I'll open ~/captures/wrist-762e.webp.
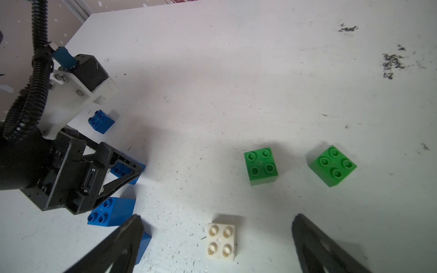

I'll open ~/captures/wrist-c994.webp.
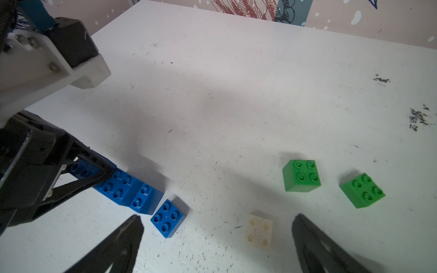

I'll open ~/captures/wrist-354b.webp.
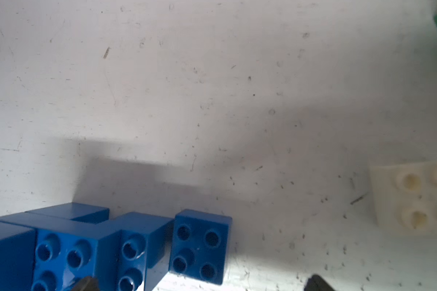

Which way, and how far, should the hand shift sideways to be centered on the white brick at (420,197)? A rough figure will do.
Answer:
Right: 102 mm
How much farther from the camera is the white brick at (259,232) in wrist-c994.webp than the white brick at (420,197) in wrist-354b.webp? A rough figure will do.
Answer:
70 mm
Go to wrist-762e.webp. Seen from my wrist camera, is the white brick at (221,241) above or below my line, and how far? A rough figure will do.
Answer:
Down: 85 mm
